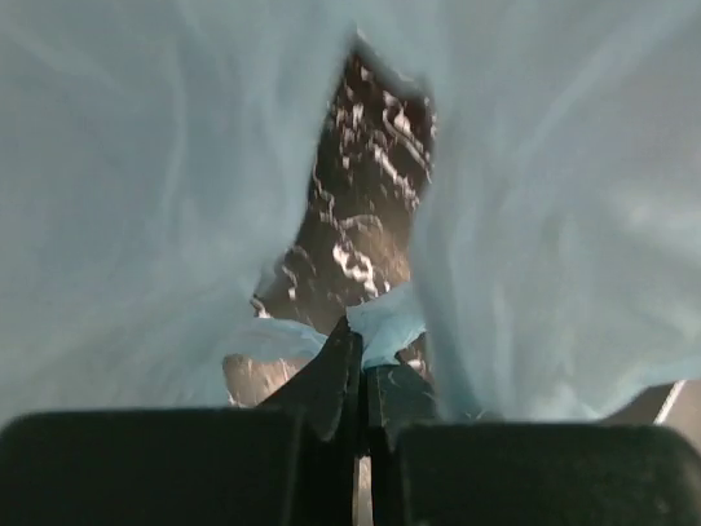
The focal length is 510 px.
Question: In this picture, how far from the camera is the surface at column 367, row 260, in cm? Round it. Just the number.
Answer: 46

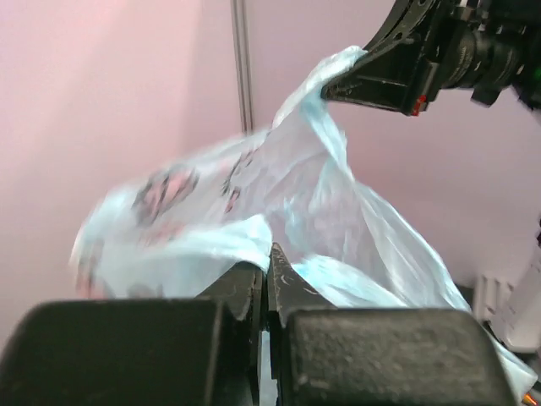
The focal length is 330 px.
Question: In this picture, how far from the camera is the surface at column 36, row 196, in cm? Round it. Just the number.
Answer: 57

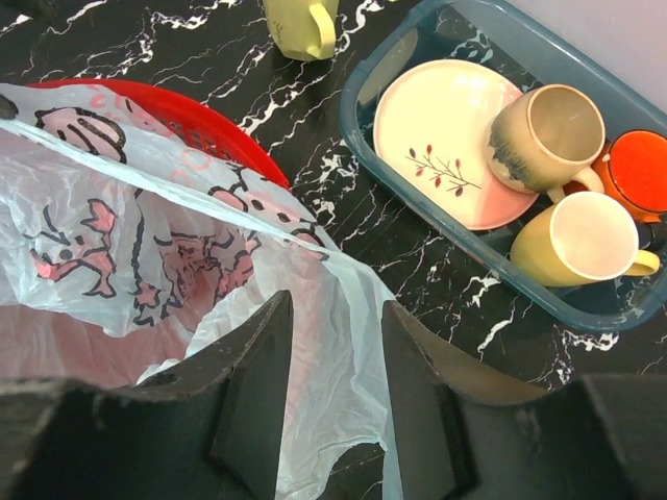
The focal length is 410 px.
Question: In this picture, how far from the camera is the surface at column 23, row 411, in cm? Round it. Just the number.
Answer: 3

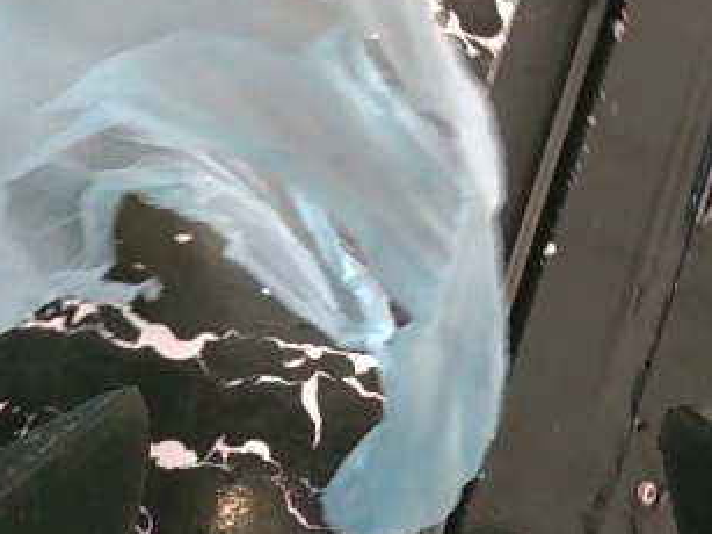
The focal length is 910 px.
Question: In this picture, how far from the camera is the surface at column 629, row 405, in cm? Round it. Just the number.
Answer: 34

